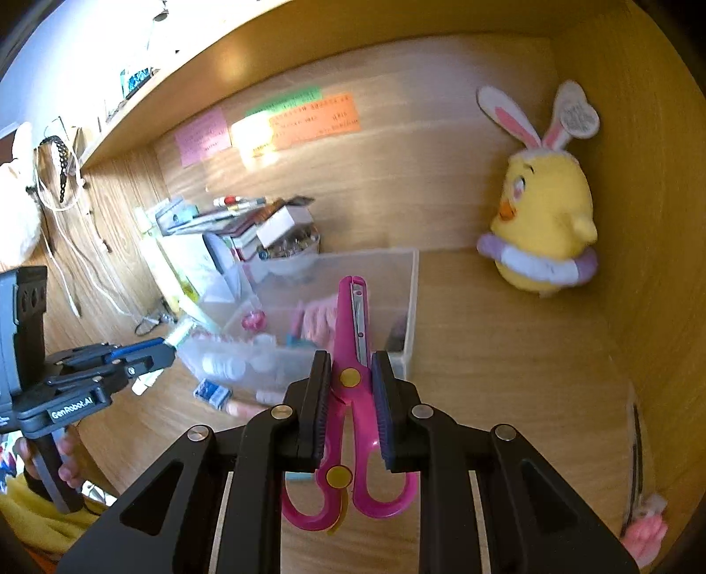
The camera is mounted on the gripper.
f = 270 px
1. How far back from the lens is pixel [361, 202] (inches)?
16.8 inches from the camera.
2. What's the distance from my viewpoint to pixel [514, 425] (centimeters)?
Approximately 17.3 centimeters.
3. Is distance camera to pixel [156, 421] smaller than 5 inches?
no
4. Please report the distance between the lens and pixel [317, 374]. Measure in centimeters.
9.8 centimeters from the camera.
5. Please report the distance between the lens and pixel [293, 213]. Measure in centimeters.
About 41.0 centimeters from the camera.
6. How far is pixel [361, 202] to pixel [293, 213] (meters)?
The distance is about 0.111 meters.
